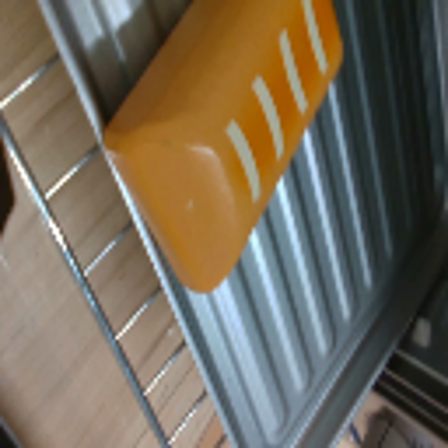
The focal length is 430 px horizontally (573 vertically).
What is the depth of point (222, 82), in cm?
12.9
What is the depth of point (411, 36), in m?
0.234
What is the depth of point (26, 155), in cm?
23.0
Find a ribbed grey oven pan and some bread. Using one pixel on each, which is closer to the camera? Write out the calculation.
Ribbed grey oven pan: pixel (334, 299), depth ≈ 23.2 cm
Bread: pixel (218, 131), depth ≈ 12.7 cm
Comparison: 12.7 < 23.2
Answer: bread
